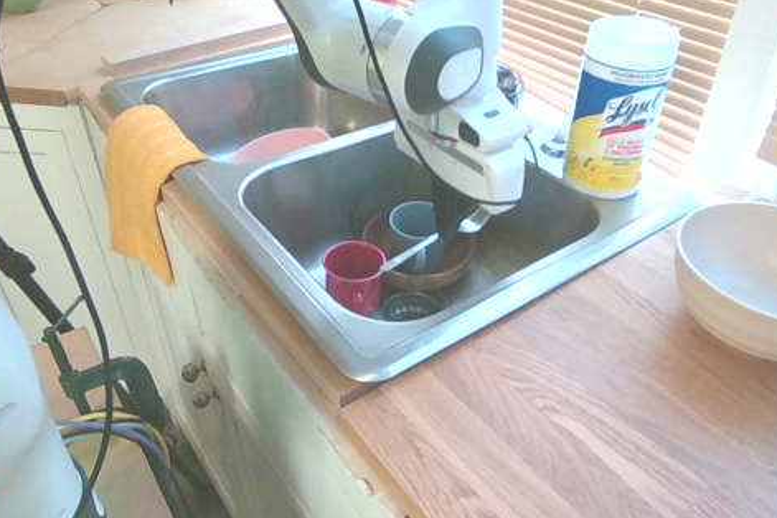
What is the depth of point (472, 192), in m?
0.736
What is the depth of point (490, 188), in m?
0.701
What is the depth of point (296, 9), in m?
0.591
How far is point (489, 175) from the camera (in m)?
0.690
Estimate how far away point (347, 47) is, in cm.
61.2
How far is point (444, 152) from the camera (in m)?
0.755
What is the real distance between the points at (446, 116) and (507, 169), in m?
0.086
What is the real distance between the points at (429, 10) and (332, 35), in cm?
9.7
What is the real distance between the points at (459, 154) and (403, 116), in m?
0.105
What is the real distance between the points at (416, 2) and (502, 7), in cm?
9.8
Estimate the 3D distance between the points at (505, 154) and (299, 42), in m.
0.243
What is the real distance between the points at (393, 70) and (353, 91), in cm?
7.2
